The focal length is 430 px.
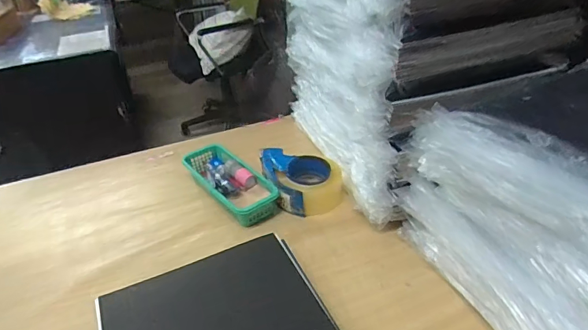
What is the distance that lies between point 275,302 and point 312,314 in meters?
0.05

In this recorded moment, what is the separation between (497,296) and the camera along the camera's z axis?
1.571ft

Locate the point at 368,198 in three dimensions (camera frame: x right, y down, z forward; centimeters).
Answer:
(11.4, 5.2, 65.4)

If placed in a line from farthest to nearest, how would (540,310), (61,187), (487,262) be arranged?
(61,187), (487,262), (540,310)

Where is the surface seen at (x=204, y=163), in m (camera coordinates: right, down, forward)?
(-0.183, -0.003, 0.874)

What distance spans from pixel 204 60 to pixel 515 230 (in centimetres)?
250.6

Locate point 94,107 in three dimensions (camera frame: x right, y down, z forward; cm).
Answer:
(-107.7, -31.0, 231.6)

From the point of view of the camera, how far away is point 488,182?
426 mm

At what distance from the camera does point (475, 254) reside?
19.63 inches

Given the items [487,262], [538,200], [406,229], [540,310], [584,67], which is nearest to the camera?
[538,200]

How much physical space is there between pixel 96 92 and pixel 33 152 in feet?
1.49

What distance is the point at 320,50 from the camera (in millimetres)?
747

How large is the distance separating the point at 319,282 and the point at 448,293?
0.18m

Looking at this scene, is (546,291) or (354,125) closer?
(546,291)

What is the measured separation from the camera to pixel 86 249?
2.408 ft

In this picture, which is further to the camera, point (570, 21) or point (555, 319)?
point (570, 21)

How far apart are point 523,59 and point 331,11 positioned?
0.28m

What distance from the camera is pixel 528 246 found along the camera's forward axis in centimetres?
40.9

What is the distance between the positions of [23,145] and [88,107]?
14.75 inches

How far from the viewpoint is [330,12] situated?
2.105ft

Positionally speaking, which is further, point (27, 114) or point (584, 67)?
point (27, 114)

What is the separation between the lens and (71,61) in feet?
7.27

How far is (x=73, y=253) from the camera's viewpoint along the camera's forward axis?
0.74 meters
